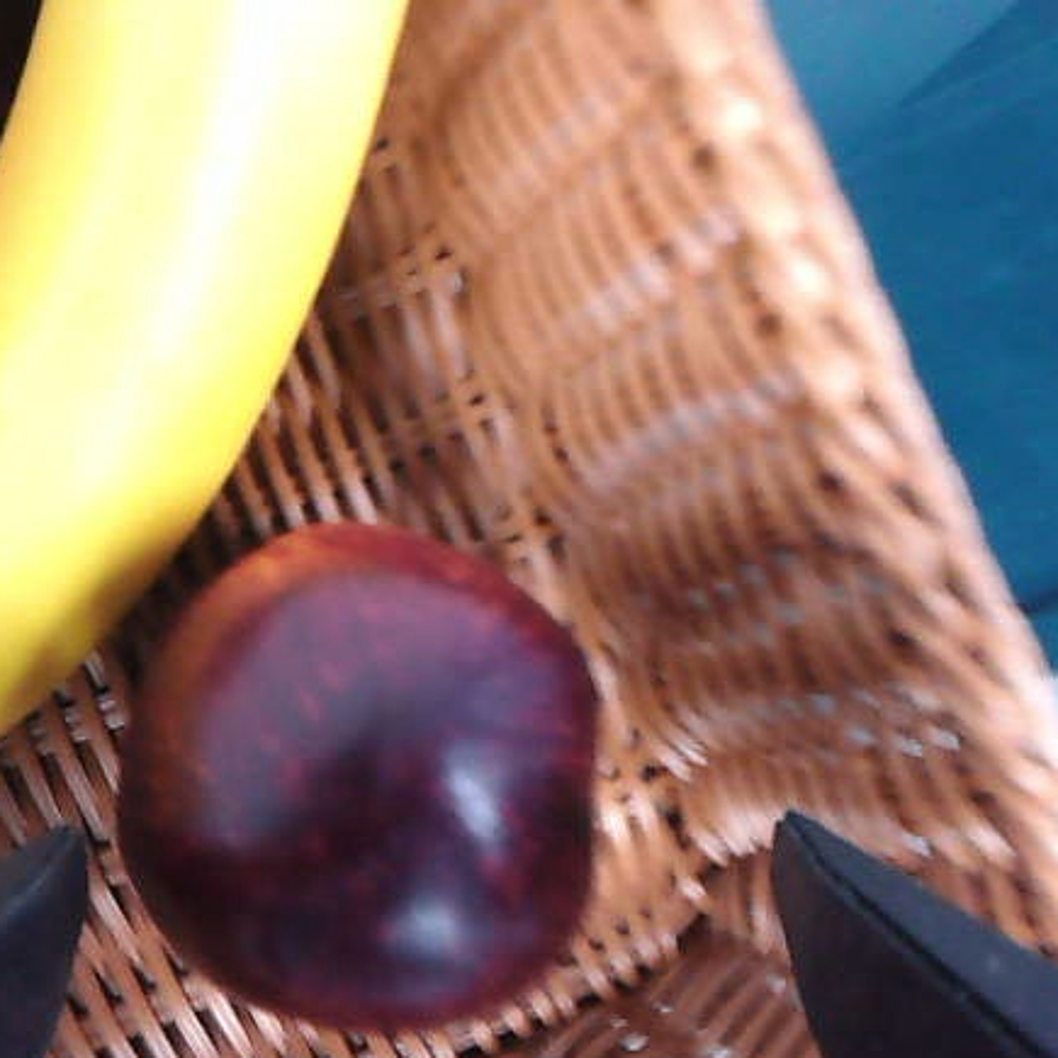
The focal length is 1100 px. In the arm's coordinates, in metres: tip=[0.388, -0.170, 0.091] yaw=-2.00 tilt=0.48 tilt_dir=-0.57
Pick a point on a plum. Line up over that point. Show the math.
Plum: at (363, 769)
Where the gripper would land: (443, 850)
Error right in the image: about -0.009 m
Error up in the image: about 0.010 m
Image right, in the arm's axes = (cos(yaw), sin(yaw)) = (cos(-2.00), sin(-2.00)) = (-0.416, -0.909)
Image up, in the arm's axes = (-sin(yaw), cos(yaw)) = (0.909, -0.416)
Move = error right * image right + error up * image up = -0.009 * (-0.416, -0.909) + 0.010 * (0.909, -0.416) = (0.013, 0.004) m
New position = tip + move = (0.388, -0.170) + (0.013, 0.004) = (0.401, -0.166) m
Length of the move = sqrt(0.013^2 + 0.004^2) = 0.014 m
Lined up before moving (within 0.02 m)? 0.014 < 0.02, so yes
